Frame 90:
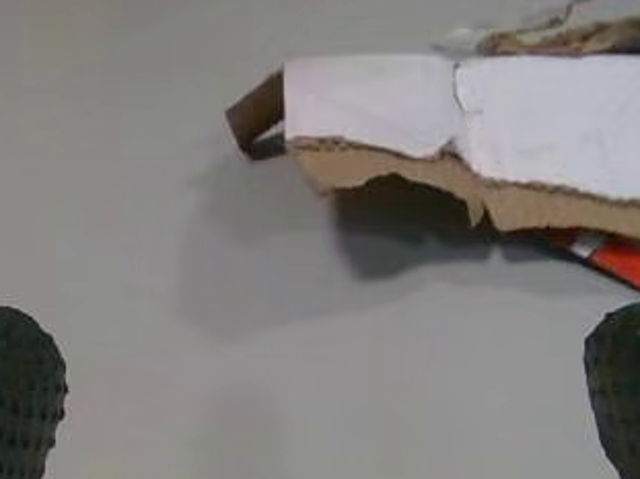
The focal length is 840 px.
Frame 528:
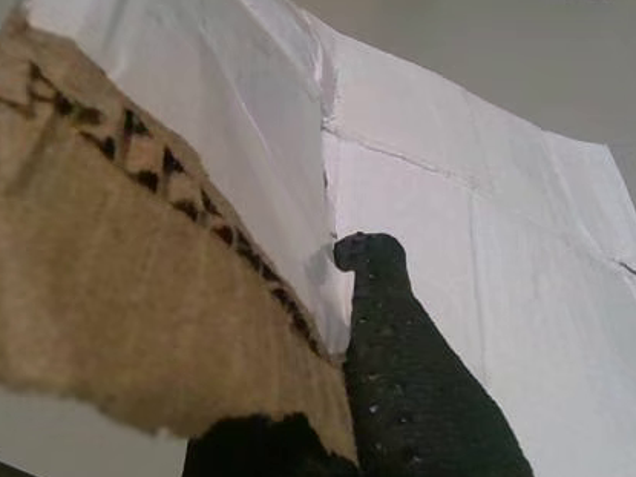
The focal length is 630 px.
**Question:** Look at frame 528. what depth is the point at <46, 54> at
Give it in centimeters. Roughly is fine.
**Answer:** 7 cm

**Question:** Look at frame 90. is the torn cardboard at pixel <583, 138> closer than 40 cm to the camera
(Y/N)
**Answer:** Y

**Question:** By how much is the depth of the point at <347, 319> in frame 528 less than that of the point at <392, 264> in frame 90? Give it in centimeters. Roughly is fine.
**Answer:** 19 cm

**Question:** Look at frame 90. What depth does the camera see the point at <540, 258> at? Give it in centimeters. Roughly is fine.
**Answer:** 26 cm

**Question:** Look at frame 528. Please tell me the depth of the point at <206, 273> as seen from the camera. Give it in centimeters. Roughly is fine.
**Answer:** 7 cm

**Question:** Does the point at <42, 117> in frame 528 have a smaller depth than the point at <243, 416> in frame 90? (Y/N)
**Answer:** Y

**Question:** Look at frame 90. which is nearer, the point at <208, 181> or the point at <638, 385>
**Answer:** the point at <638, 385>

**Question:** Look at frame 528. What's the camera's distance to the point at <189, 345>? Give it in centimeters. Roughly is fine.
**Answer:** 6 cm

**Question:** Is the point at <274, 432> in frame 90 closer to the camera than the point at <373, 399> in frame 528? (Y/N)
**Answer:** N

